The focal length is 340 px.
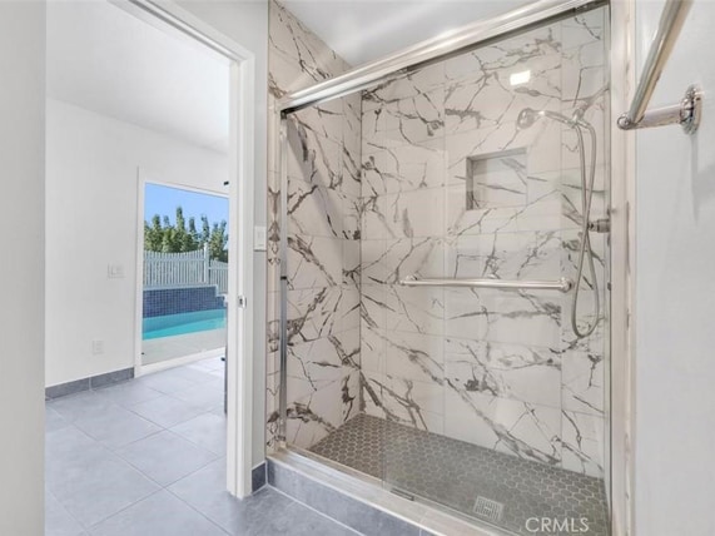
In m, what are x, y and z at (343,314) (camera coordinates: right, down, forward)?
(-0.09, 0.31, 2.23)

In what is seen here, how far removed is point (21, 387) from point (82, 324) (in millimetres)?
2550

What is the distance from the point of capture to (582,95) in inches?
62.9

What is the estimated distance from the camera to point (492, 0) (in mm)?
1702

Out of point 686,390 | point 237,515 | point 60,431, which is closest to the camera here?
point 686,390

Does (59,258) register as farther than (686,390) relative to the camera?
Yes

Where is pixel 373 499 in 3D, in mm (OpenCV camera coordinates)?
(68, 934, 1359)

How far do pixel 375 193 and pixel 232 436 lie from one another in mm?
1628

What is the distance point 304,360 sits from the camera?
1.95 meters

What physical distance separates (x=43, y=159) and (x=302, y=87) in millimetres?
1338

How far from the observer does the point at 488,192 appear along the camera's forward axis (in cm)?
187

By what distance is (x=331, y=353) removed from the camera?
2.14 meters

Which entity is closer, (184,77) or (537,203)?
(537,203)

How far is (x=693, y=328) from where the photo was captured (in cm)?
46

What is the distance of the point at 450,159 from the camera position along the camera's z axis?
1987 mm

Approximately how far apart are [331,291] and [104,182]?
2.53 metres

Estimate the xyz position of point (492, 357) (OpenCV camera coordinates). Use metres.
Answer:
(0.76, 0.50, 1.87)

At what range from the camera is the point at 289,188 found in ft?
6.08

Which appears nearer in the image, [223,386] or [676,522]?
[676,522]

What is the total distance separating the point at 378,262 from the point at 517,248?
869 millimetres

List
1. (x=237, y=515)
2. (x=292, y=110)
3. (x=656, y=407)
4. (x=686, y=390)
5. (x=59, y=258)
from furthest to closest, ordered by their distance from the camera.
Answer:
(x=59, y=258) → (x=292, y=110) → (x=237, y=515) → (x=656, y=407) → (x=686, y=390)

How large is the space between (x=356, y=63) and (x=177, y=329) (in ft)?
12.5

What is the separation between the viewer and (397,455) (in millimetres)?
1765
